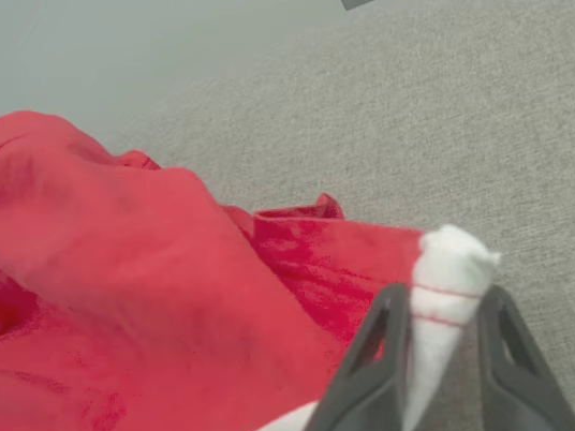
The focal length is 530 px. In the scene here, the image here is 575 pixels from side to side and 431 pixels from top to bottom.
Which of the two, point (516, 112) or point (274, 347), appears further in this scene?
point (516, 112)

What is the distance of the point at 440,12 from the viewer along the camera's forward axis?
1.002 feet

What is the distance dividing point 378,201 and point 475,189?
40 mm

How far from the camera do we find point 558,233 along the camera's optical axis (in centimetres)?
15.3

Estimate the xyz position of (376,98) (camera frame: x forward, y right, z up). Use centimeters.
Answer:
(26.4, 4.3, 5.8)

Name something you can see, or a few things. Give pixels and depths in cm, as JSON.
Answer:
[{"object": "shorts", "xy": [93, 300], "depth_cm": 18.2}]

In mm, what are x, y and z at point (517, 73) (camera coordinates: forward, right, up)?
(219, 99, 63)

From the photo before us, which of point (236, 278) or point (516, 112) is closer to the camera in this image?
point (236, 278)

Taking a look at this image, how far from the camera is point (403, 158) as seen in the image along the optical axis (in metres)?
0.217

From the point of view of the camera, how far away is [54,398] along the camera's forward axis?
0.193m

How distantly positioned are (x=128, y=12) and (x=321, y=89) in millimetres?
577

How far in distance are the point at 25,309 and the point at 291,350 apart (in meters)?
0.130

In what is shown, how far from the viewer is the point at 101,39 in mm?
830

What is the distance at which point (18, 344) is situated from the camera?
8.81 inches

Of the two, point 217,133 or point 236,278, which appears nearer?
point 236,278

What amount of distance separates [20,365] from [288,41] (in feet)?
0.918

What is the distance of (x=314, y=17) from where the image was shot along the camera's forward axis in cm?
73.3

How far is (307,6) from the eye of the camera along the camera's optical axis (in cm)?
72.8
